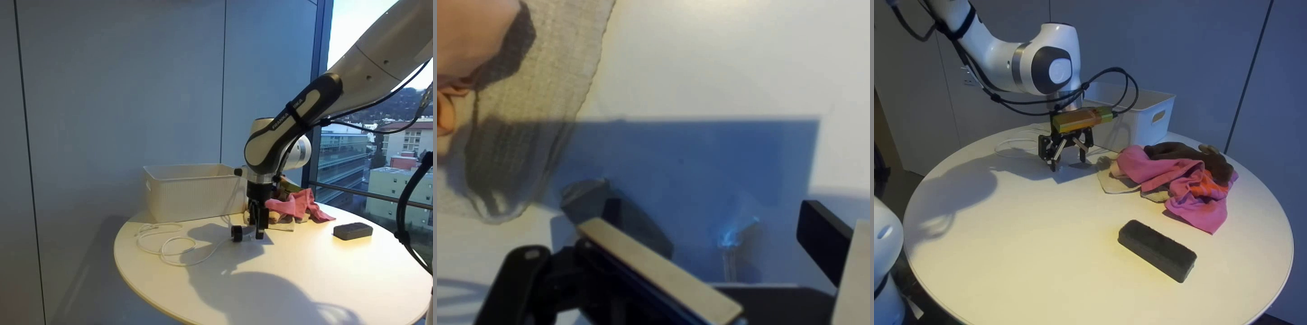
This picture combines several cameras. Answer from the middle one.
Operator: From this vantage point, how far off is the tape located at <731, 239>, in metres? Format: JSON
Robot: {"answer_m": 0.18}
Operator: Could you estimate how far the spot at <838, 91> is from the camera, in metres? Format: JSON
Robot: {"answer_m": 0.15}
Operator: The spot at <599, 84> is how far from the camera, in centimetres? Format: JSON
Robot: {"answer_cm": 16}
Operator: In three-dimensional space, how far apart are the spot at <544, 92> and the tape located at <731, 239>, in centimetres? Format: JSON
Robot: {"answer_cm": 12}
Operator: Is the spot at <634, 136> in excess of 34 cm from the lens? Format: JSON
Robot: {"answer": false}
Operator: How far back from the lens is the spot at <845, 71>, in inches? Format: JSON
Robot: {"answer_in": 6}
